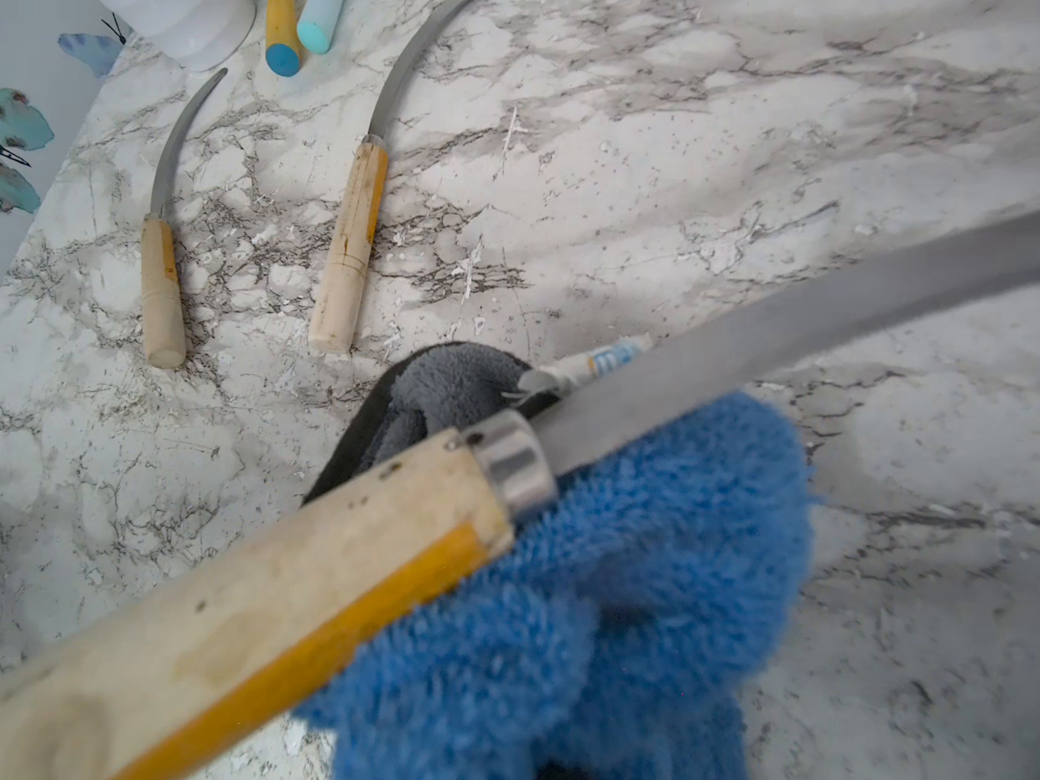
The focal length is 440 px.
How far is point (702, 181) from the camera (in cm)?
20.9
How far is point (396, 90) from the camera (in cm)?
30.1
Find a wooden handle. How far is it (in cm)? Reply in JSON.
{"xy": [339, 296], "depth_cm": 24.1}
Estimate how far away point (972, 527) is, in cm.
14.3
